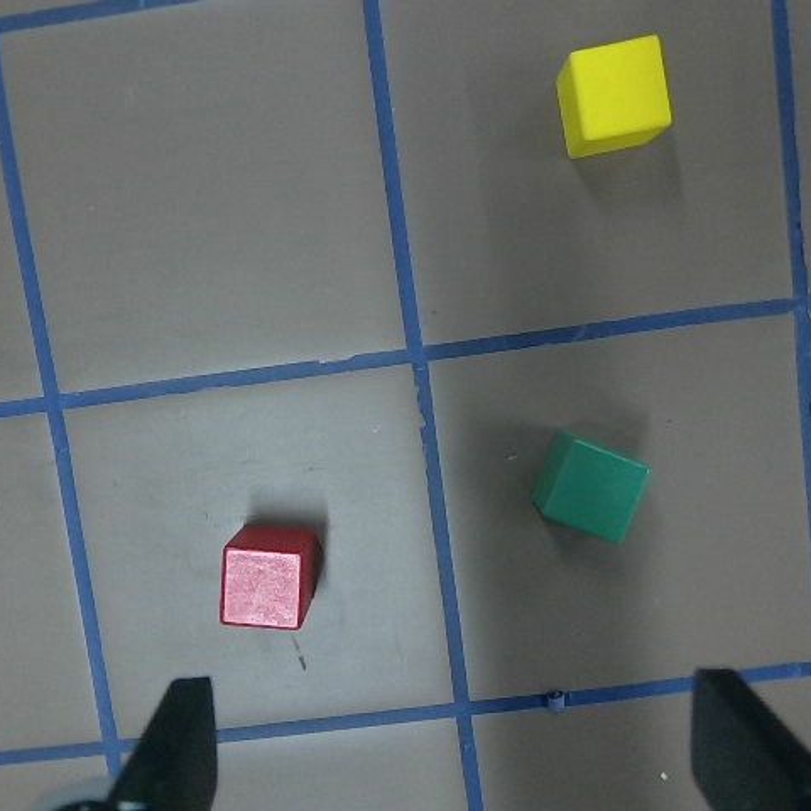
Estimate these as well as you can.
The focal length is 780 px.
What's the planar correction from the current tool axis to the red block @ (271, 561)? Left by 8.3 centimeters / down by 6.7 centimeters
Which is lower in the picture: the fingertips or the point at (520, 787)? The point at (520, 787)
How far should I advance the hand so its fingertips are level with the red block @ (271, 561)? Roughly 29.5 centimeters
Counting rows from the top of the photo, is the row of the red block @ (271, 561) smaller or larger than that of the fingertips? Smaller
